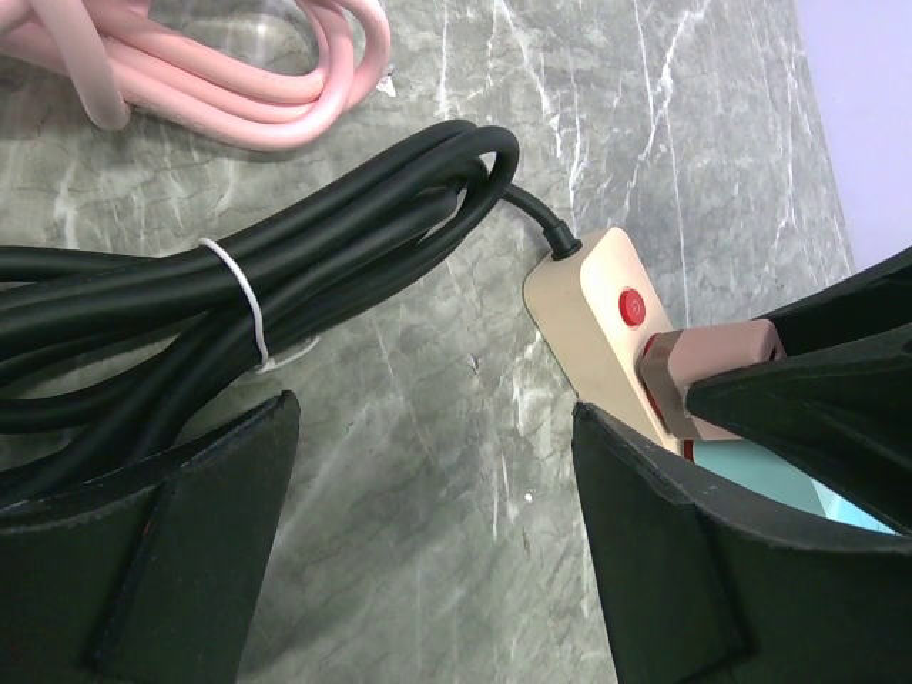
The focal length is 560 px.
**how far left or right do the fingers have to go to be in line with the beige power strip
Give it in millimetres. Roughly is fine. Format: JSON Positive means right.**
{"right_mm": 59}

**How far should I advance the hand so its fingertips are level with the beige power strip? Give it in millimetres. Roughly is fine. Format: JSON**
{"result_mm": 64}

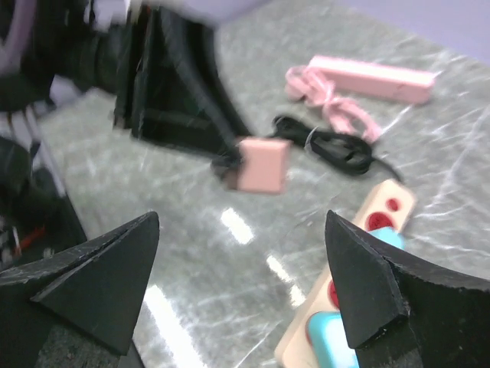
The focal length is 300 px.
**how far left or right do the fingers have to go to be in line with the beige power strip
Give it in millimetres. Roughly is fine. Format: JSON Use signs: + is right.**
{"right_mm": 169}

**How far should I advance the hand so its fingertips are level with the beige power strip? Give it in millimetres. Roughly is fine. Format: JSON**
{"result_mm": 128}

